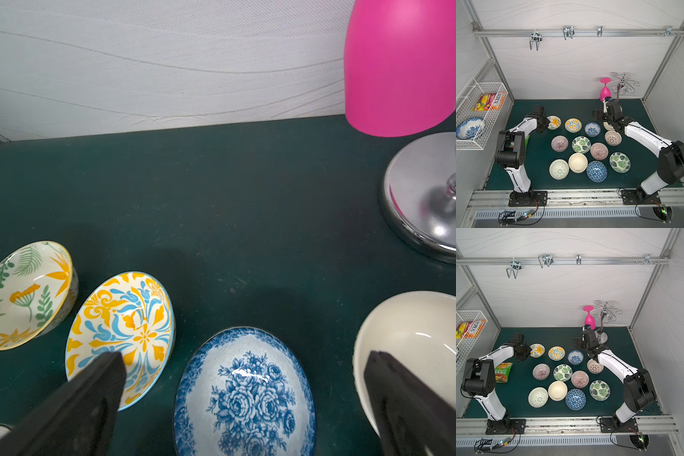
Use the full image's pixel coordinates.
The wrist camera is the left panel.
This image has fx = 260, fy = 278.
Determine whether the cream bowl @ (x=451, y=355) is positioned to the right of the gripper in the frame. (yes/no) Yes
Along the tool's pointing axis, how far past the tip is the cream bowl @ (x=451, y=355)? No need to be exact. Approximately 8cm
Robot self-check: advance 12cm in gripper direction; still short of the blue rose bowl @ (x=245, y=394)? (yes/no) No
